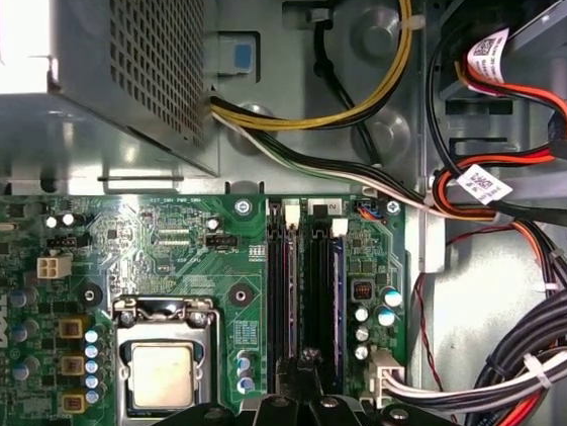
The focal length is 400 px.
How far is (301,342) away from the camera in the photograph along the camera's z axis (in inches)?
7.06

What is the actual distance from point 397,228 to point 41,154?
15.2 centimetres

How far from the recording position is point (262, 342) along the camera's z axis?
0.194 metres

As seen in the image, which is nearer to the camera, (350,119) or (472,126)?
(350,119)

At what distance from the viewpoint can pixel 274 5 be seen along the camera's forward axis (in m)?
0.205

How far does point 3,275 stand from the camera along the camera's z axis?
0.193 metres

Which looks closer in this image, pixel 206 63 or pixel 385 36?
pixel 206 63

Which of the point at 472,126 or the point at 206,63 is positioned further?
the point at 472,126

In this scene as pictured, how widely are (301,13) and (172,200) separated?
0.115m

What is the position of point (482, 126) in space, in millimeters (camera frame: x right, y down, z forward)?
(99, -43, 201)

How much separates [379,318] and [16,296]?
6.77 inches

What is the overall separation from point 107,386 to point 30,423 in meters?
0.045

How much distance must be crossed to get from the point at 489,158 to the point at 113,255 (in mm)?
171

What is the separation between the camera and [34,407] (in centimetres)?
19.4

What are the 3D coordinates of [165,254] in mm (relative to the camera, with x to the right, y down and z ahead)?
(-58, 20, 194)

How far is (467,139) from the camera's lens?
0.660ft

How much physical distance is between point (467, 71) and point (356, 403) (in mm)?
121

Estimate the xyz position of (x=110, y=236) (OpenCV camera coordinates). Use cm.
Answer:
(-8.5, 1.1, 19.4)

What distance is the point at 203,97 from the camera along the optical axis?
167 mm

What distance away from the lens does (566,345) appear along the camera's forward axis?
143 mm

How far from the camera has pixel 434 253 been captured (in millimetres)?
202
